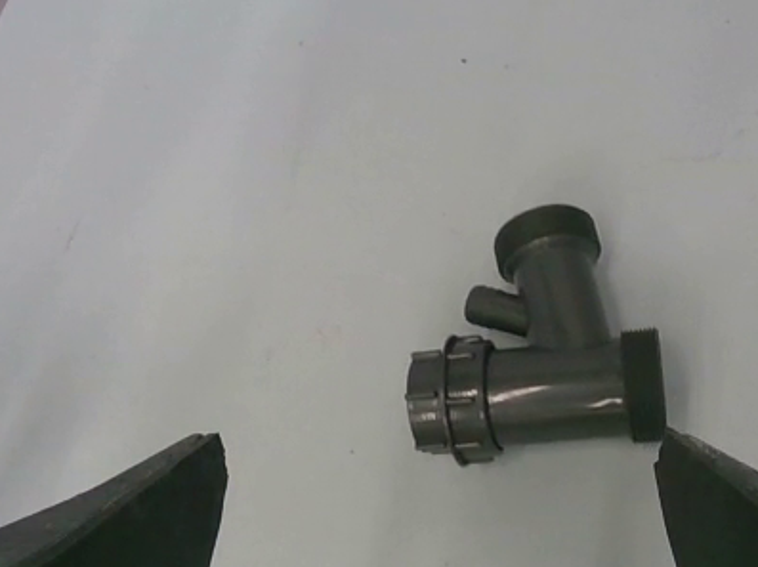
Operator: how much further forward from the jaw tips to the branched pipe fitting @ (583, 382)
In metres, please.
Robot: Approximately 0.138 m
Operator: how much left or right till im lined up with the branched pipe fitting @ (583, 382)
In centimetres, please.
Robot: Right: 7.2 cm
